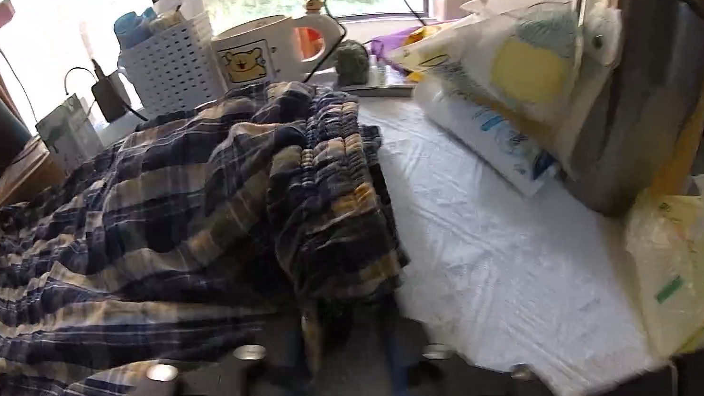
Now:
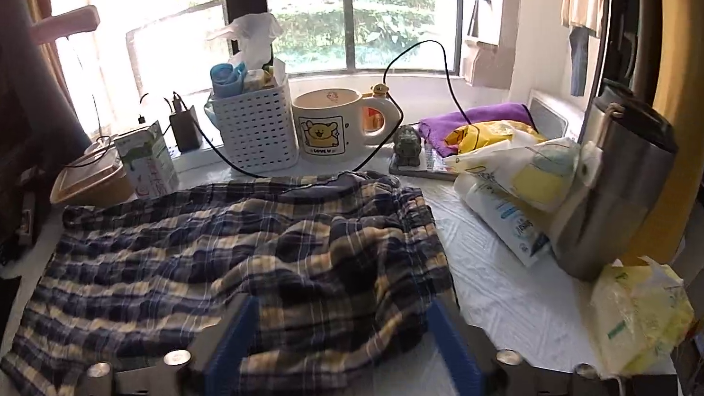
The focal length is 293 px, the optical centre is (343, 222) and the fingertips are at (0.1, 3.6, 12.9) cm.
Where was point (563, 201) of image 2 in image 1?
[571, 96]
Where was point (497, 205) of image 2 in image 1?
[474, 114]
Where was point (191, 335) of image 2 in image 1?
[79, 331]
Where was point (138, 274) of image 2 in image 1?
[48, 266]
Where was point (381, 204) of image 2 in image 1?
[288, 105]
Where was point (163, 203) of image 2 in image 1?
[72, 180]
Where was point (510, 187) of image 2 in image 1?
[489, 81]
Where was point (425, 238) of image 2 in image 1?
[337, 158]
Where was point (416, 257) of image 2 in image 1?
[315, 196]
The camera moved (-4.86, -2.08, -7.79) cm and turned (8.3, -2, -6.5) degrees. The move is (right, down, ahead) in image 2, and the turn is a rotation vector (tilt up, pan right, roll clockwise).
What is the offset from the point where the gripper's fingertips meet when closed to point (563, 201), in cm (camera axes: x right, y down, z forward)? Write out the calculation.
In image 1: (571, 96)
Lens distortion: too large to triangulate
Depth ≈ 19.5 cm
Right of the camera ≈ 18.6 cm
Down from the camera ≈ -1.8 cm
From the fingertips = (right, down, depth) - fingertips = (18.6, -1.8, 19.5) - (0.1, 3.6, 12.9) = (18.5, -5.4, 6.6) cm
If I closed now, would that point be between the fingertips? no
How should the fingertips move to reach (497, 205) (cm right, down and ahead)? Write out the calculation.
In image 1: (474, 114)
Lens distortion: too large to triangulate
Depth ≈ 26.0 cm
Right of the camera ≈ 15.2 cm
Down from the camera ≈ -1.7 cm
From the fingertips = (right, down, depth) - fingertips = (15.2, -1.7, 26.0) - (0.1, 3.6, 12.9) = (15.1, -5.3, 13.1) cm
If I closed now, would that point be between the fingertips? no
